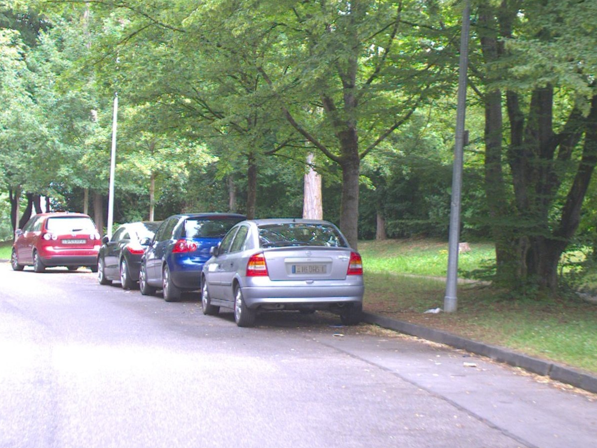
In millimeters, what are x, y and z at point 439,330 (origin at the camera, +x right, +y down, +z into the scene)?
(1667, 1251, 20363)

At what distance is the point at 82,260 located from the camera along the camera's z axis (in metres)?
43.9

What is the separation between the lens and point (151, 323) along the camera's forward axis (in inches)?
928

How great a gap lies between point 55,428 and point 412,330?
10321mm

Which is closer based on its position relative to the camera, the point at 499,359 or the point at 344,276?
the point at 499,359

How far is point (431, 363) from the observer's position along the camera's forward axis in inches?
677

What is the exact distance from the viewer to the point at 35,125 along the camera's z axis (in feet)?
185

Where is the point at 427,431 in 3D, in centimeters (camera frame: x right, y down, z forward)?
(90, 145, 1204)

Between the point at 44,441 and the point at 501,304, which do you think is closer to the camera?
the point at 44,441

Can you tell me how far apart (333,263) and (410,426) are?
10145mm

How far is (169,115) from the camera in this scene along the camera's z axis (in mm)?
38946

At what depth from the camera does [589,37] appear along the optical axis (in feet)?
60.7

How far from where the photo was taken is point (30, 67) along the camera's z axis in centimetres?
6917

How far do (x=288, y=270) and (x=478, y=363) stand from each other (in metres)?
5.39

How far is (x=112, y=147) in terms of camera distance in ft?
182

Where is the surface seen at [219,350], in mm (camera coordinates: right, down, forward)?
(-867, 1376, 18801)

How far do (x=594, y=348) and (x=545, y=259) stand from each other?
8150 millimetres

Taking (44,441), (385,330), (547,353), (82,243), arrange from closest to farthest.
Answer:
(44,441) → (547,353) → (385,330) → (82,243)

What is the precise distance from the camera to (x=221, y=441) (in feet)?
37.1

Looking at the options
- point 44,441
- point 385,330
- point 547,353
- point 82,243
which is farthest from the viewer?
point 82,243

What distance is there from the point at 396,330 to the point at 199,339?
296cm

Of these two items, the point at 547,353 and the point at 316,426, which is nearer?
the point at 316,426

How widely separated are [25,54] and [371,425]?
57.7 m
